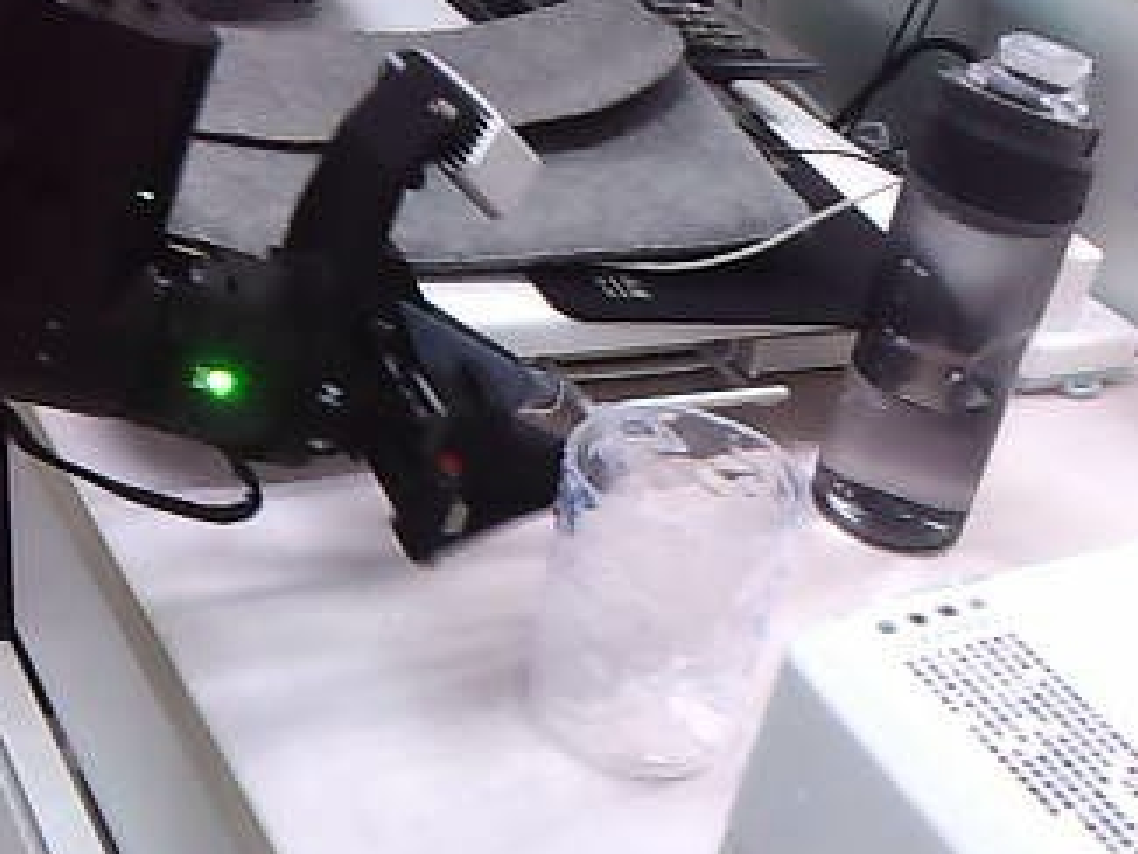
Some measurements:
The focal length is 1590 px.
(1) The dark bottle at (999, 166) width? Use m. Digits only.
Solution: 0.064
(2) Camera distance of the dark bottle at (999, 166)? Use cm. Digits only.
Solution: 60.5
